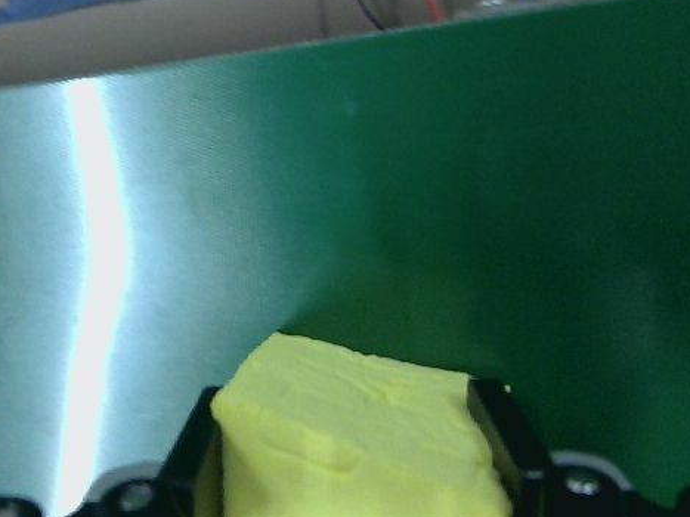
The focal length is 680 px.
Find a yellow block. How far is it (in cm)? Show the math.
Position in the image: (342, 461)
Edge pixels: (222, 429), (477, 429)
Size in pixels = 477 - 222 = 255 px
True size ≈ 5.3 cm
Distance from the camera = focal length × true size / size in pixels = 680 × 5.3 / 255 = 14.1 cm
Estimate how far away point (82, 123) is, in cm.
19.1
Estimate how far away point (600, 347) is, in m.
0.165
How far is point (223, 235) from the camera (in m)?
0.184
